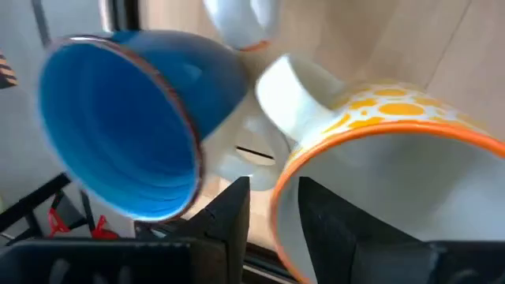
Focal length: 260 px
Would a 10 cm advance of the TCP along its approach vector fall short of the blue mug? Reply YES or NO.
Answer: NO
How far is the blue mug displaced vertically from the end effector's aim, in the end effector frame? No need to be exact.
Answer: Shift 3 cm up to line up.
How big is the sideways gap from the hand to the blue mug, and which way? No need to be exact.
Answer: Just about 8 cm to the left.
